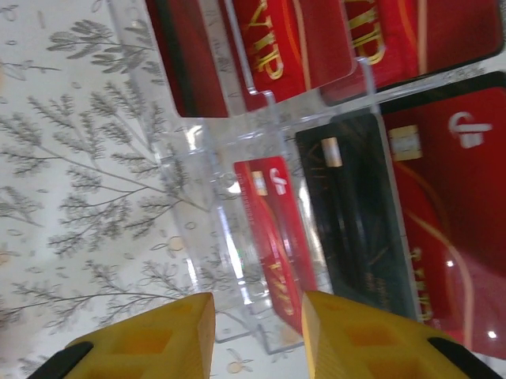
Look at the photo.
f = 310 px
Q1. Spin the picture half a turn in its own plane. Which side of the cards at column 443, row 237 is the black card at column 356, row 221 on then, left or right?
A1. right

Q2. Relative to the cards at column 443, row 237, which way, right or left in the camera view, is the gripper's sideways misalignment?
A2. left

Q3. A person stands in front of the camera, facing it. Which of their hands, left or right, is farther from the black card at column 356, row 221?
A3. right

